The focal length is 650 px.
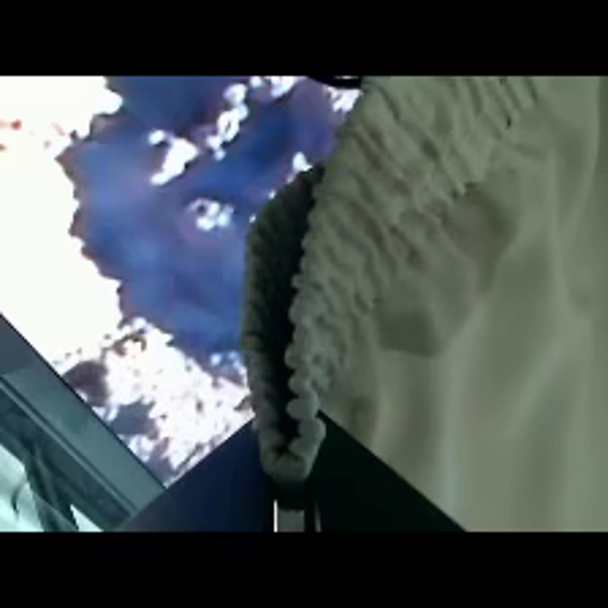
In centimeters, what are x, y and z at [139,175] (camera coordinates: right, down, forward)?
(-3.5, -3.4, 16.1)

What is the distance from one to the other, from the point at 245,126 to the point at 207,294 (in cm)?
4.6

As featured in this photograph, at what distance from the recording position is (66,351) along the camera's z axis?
16.9cm

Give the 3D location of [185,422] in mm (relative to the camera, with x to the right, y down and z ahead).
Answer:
(-29, 32, 194)

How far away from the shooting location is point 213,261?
17.8 cm

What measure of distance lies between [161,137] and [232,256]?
0.038 metres

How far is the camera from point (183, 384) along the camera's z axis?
0.618 ft

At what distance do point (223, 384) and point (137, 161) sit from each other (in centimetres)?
7.1

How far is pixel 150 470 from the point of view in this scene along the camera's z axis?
0.638 feet

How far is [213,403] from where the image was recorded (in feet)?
0.641

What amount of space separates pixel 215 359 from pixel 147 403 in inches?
0.90

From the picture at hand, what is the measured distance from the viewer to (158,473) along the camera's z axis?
0.644 feet

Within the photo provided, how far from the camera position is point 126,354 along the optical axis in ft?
0.580

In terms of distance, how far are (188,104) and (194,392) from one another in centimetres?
8.1

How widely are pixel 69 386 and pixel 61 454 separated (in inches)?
0.80

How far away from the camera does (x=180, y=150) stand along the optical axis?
0.163 m

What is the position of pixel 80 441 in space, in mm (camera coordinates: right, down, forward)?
(-56, 35, 180)

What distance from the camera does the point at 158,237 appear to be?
0.554ft
